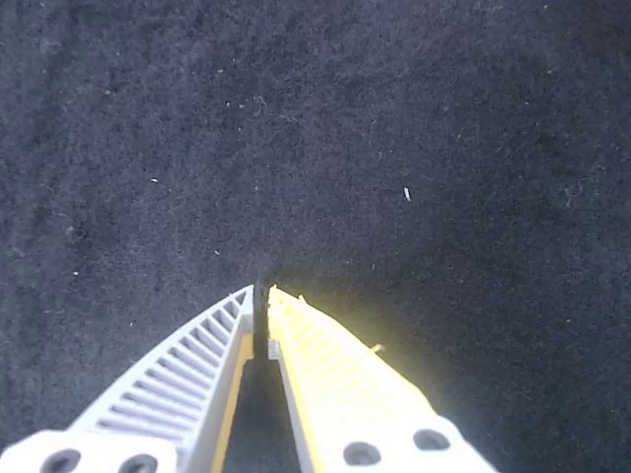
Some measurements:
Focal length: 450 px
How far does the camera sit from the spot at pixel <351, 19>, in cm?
14 cm

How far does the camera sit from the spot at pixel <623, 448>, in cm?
13 cm

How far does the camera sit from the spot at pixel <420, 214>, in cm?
14 cm

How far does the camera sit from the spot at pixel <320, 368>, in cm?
9 cm

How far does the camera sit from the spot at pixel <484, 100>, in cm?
14 cm

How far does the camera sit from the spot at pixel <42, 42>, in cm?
14 cm

